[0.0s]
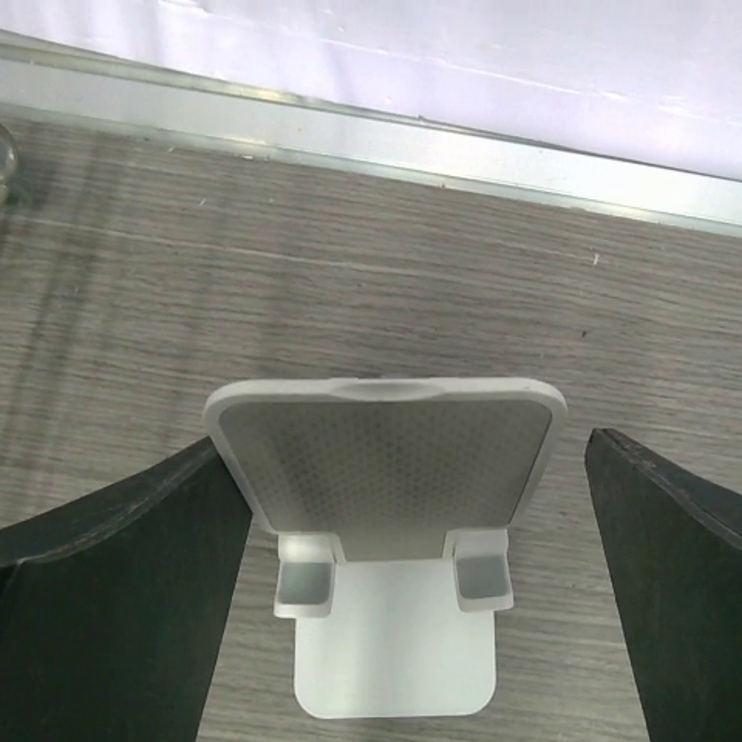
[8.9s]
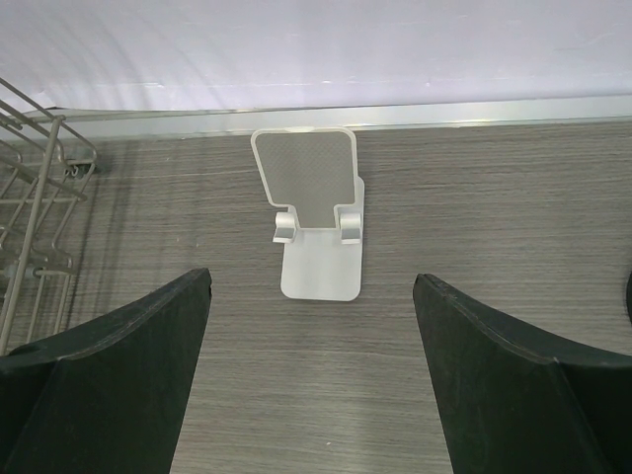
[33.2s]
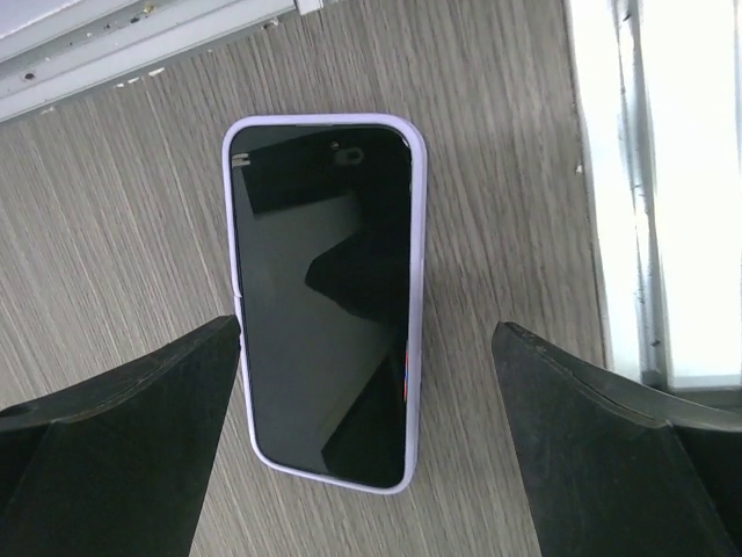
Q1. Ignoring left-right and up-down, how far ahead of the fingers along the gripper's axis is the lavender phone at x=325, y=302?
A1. Approx. 1.0 in

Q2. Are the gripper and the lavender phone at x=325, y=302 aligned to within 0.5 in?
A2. Nope

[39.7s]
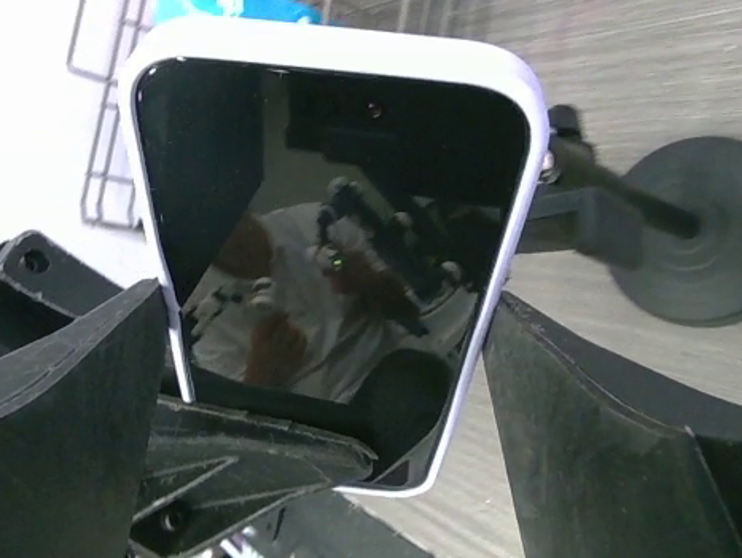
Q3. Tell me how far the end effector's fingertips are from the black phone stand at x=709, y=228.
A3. Approx. 11.6 in

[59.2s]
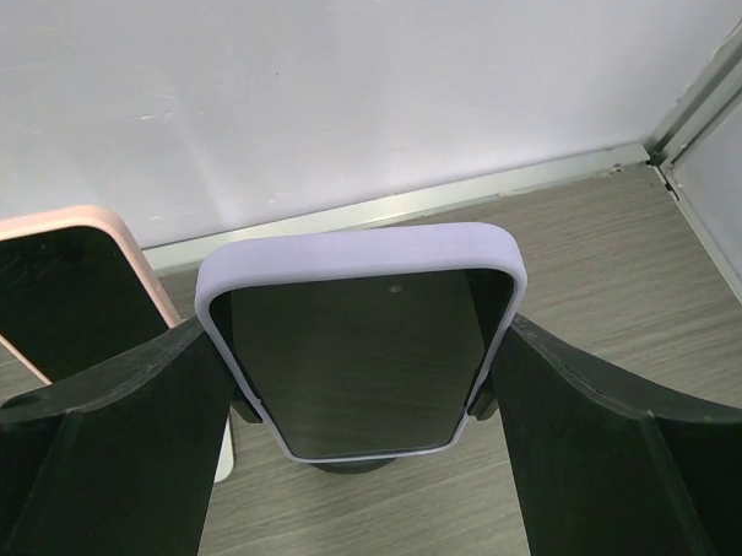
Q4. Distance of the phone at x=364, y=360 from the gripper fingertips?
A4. Approx. 0.8 in

